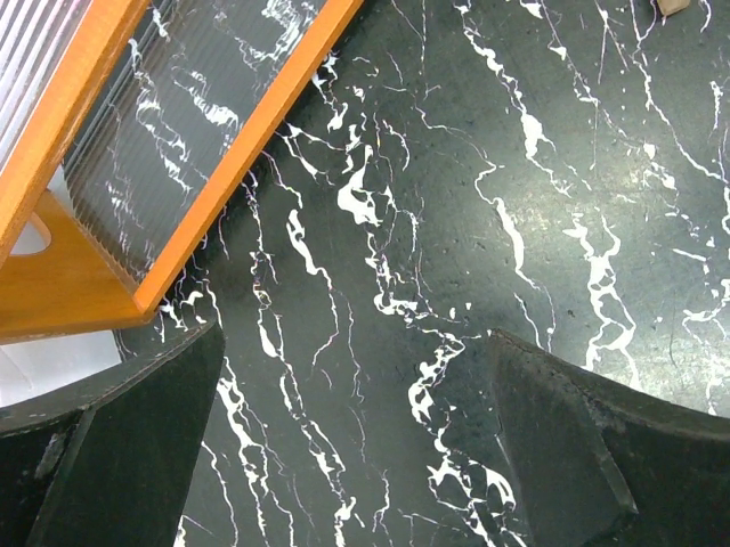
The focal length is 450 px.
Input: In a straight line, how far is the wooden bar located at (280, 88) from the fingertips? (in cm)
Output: Distance is 23.7 centimeters.
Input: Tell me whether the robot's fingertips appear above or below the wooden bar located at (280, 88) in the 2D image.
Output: The robot's fingertips appear below the wooden bar located at (280, 88) in the 2D image.
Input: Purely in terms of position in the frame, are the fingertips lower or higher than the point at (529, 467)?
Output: The fingertips are higher in the frame.
